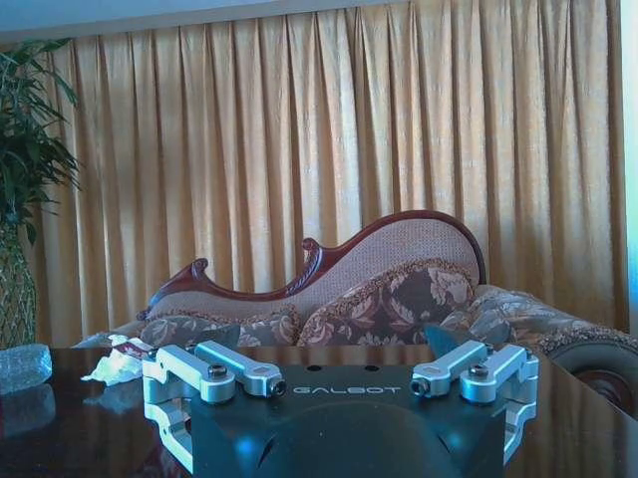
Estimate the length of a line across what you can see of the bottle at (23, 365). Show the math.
True size ~ 6.1 cm
Opposite edges: (18, 347), (29, 387)
Size in pixels = sqrt((29 - 18)**2 + (387 - 347)**2) = 41 px
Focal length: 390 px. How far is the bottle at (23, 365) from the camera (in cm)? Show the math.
Distance = focal length * true size / size in pixels = 390 * 6.1 / 41 = 58.0 cm
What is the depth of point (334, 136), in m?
2.381
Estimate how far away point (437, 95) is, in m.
2.350
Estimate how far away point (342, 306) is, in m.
1.622
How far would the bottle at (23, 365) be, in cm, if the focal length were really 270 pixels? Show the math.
Distance = focal length * true size / size in pixels = 270 * 6.1 / 41 = 40.2 cm
